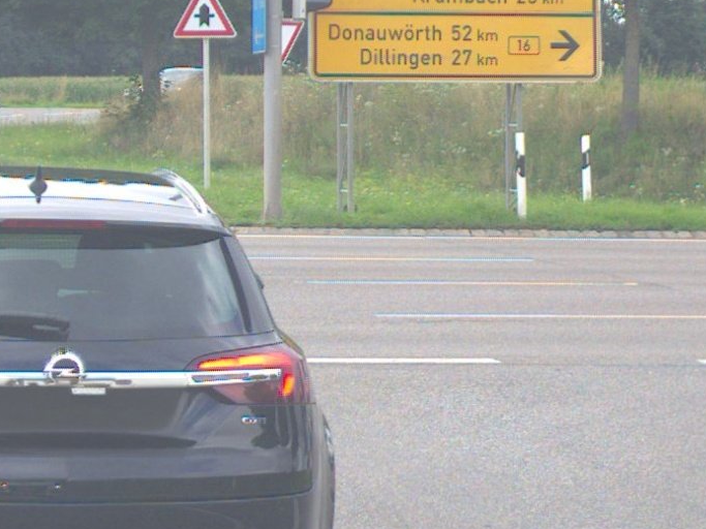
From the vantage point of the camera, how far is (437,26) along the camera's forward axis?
40.3 metres

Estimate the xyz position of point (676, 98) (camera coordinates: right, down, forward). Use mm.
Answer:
(5404, -2756, 59338)

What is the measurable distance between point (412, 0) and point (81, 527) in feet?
101

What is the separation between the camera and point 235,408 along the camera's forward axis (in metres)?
9.97

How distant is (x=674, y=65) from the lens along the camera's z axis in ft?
219

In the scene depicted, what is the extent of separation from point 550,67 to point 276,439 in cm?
3090

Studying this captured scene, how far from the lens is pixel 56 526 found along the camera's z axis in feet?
31.9

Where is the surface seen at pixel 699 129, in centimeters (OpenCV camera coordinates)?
(561, -217, 5763)

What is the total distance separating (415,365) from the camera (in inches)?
892

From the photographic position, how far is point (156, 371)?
9.86 m

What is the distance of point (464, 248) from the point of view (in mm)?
35579

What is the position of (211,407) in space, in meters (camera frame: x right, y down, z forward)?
(-0.40, 0.40, 9.96)

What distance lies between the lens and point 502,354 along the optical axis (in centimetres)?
2345

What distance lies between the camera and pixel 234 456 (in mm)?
9958
